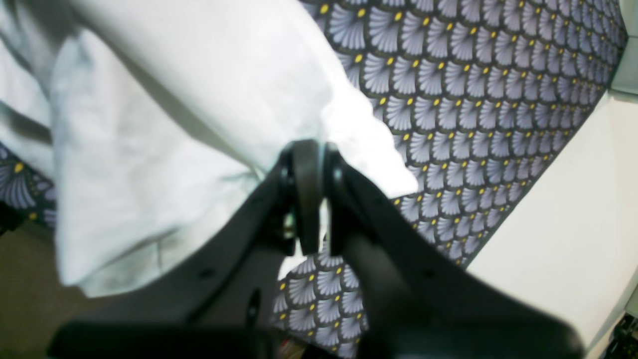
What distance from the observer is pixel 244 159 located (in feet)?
0.517

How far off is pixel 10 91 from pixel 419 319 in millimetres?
175

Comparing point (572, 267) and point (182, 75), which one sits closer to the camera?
point (182, 75)

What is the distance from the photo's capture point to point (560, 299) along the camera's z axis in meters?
0.489

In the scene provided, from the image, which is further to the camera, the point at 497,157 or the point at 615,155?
the point at 615,155

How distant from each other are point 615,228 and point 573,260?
13.9cm

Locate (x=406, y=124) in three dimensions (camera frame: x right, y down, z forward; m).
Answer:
(0.071, -0.045, 0.224)

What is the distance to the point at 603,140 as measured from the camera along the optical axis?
37.2 centimetres

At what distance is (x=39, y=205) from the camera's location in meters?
0.141

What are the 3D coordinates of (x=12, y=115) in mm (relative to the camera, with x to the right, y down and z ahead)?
(-134, -28, 117)

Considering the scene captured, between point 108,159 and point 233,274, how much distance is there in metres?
0.108

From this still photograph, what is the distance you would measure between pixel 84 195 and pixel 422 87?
22.9 cm

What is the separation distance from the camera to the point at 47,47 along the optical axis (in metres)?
0.114

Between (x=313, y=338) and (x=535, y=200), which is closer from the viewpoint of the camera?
(x=313, y=338)

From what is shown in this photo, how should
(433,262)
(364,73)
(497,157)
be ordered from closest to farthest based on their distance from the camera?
(433,262)
(364,73)
(497,157)

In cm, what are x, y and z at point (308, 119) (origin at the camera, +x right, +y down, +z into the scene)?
(-0.6, -3.6, 16.2)

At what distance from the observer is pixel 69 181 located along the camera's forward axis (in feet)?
0.394

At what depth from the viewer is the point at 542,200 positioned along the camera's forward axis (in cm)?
34.9

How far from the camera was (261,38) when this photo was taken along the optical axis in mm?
146

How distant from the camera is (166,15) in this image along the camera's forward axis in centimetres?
12.6

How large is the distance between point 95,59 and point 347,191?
124 millimetres

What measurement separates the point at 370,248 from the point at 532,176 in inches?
13.55

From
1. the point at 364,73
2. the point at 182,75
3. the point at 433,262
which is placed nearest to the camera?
the point at 433,262
